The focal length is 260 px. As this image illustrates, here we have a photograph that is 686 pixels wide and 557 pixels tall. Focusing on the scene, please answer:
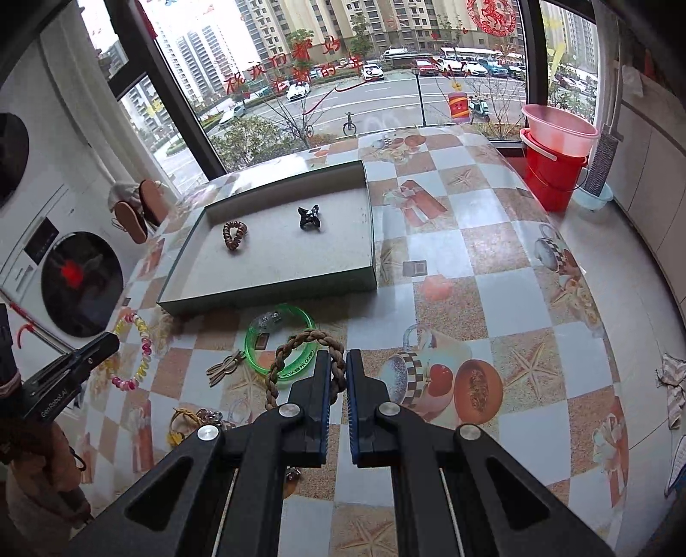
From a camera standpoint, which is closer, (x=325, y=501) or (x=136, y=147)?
(x=325, y=501)

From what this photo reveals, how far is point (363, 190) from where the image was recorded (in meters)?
0.356

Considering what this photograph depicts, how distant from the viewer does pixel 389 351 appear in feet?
0.710

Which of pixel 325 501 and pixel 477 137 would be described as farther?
pixel 477 137

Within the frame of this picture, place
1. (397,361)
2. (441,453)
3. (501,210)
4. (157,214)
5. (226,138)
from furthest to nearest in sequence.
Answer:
(226,138) → (157,214) → (501,210) → (397,361) → (441,453)

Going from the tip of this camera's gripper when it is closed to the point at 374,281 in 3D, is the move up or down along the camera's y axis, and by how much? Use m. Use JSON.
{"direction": "up", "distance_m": 0.047}

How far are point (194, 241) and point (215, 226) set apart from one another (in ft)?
0.187

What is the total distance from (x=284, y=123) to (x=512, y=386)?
1.334 metres

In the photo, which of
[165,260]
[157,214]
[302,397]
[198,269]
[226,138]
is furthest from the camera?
[226,138]

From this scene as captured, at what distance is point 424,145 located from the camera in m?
0.390

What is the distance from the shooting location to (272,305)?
0.283 m

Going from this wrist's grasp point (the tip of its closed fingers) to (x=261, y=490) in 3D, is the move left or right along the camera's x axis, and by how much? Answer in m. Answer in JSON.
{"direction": "left", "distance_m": 0.017}

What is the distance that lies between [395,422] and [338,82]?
50.02 inches

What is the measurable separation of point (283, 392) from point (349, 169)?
12.17 inches

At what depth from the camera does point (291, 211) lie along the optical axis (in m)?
0.374

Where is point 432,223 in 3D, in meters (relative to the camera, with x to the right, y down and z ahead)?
(0.111, -0.081, 0.283)

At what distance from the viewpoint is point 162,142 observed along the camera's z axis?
3.551 ft

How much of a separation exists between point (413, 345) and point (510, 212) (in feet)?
0.660

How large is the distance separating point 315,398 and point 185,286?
13.87 inches

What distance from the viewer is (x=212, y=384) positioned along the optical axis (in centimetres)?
24.6

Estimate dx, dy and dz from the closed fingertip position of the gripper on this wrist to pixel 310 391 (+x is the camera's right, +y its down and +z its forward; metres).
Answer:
(-0.010, -0.003, -0.045)

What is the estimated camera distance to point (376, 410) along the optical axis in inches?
2.86

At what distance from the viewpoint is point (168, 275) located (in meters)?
0.331

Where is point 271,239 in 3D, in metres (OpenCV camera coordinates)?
(-0.088, -0.073, 0.348)

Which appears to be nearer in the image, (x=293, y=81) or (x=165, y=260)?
(x=165, y=260)

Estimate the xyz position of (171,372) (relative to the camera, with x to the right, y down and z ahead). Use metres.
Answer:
(-0.203, 0.098, 0.270)

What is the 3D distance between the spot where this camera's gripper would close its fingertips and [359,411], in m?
0.055
